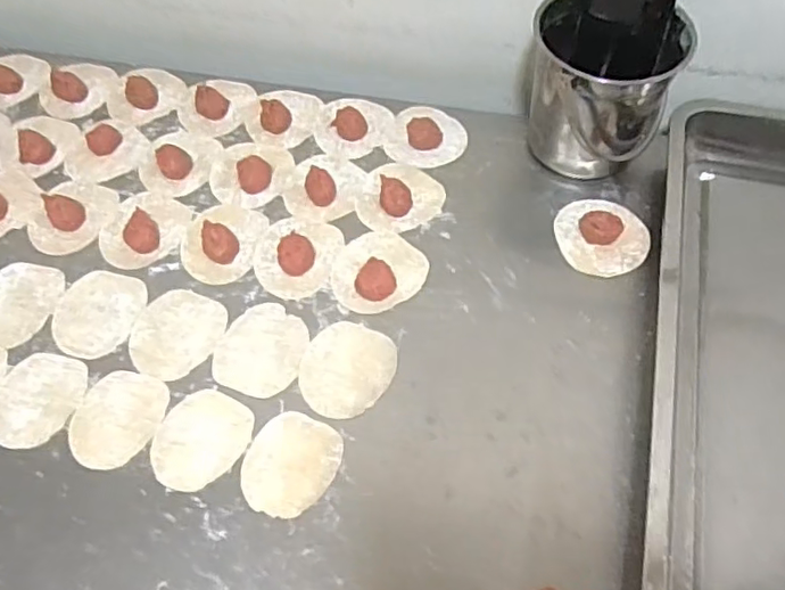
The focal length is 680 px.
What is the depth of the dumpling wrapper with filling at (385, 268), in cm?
61.3
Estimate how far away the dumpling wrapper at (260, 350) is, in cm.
57.9
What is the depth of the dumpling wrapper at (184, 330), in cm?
59.2
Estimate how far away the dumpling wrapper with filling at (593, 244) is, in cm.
62.5
